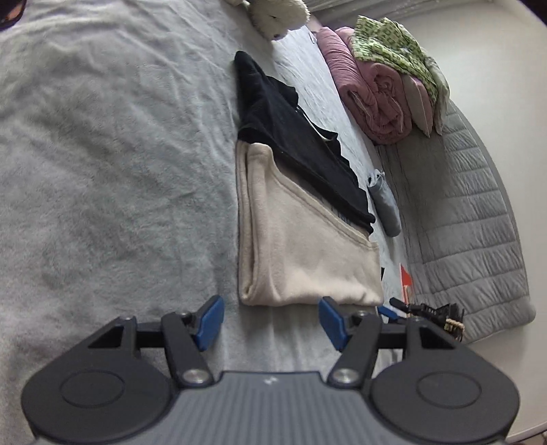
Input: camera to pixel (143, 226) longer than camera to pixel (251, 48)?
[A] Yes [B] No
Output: [B]
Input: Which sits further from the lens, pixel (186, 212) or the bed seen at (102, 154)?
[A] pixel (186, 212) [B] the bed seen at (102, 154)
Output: [A]
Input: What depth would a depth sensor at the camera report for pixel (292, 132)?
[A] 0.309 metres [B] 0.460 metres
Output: [A]
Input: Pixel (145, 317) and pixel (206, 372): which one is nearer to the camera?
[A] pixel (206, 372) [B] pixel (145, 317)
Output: [A]
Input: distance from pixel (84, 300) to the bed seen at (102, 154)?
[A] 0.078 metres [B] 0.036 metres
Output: [A]
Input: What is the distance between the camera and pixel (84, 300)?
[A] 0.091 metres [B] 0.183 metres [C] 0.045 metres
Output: [A]
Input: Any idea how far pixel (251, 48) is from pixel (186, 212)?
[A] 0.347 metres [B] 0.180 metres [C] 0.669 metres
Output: [A]
